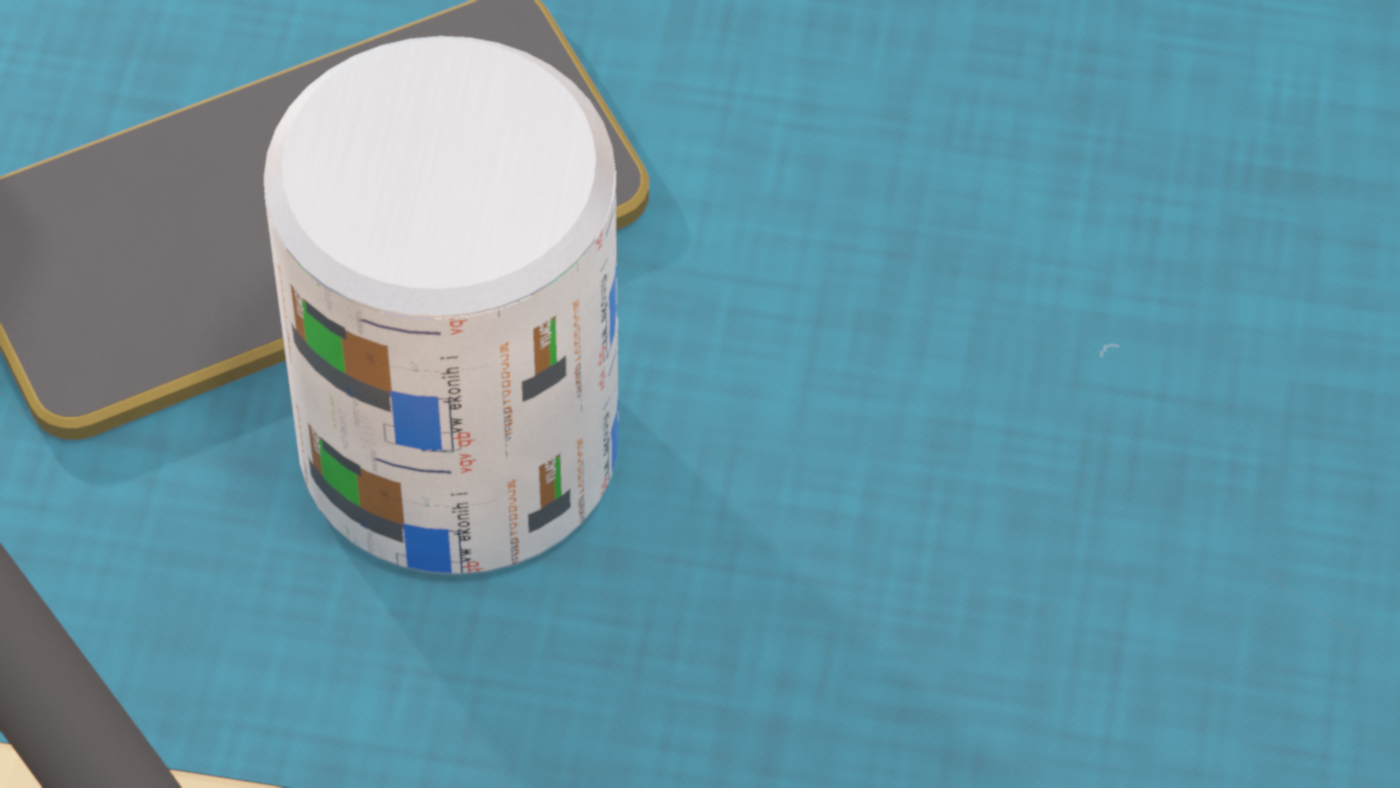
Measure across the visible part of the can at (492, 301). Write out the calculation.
Actual span ≈ 7.2 cm
Endpoints: (282, 320), (616, 290)
Apparent span = √((616 − 282)² + (320 − 290)²) = 335 px
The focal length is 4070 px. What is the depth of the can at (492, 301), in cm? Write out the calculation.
Distance from the camera = focal length × actual span ÷ apparent span = 4070 × 7.2 ÷ 335 = 87.5 cm
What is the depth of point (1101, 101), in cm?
100.7
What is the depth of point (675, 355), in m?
0.96
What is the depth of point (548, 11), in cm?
101.3
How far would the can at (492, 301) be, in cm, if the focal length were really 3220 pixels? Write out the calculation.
Distance from the camera = focal length × actual span ÷ apparent span = 3220 × 7.2 ÷ 335 = 69.2 cm
